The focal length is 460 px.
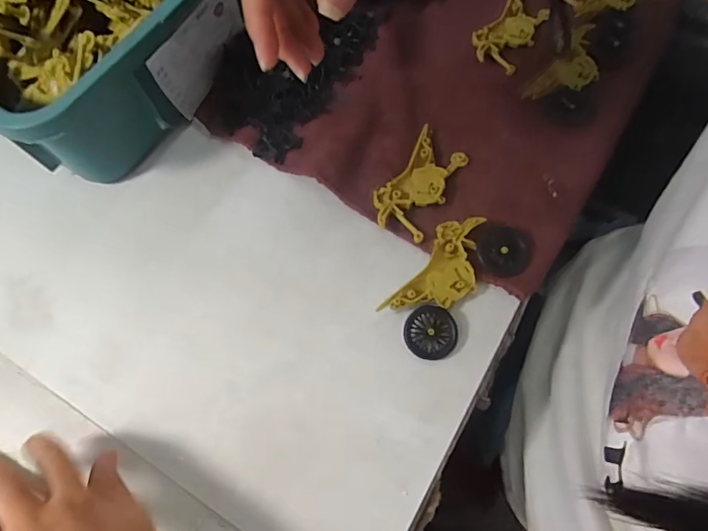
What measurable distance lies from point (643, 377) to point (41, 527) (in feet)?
0.996

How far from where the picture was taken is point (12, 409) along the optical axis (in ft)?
1.127

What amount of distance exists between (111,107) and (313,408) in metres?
0.278

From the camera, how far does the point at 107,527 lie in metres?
0.240

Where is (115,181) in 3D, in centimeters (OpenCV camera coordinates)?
(-21.2, -7.4, 41.7)

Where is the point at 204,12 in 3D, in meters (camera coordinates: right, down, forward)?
(-0.122, -0.207, 0.383)

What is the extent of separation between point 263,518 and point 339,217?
225 mm

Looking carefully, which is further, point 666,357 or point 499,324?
point 499,324

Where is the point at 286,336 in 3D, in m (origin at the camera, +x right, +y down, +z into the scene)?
(-0.051, 0.054, 0.353)

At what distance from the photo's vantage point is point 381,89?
430mm

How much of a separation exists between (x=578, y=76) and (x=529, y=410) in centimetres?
30.3

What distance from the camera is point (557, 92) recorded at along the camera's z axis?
0.405 metres

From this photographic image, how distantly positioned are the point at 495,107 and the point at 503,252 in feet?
0.482

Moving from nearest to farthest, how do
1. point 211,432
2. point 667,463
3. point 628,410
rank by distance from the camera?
point 667,463 → point 628,410 → point 211,432

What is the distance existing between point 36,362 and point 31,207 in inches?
5.47

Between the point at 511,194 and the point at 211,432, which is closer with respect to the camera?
the point at 211,432

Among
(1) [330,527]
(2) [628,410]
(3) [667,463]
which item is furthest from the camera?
(1) [330,527]

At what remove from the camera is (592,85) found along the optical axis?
40.7 centimetres

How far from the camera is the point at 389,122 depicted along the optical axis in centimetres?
41.3

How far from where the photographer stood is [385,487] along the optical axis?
30.3 centimetres

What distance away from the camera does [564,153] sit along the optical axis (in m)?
0.387

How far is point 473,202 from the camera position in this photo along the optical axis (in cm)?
37.9

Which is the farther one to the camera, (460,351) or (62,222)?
(62,222)
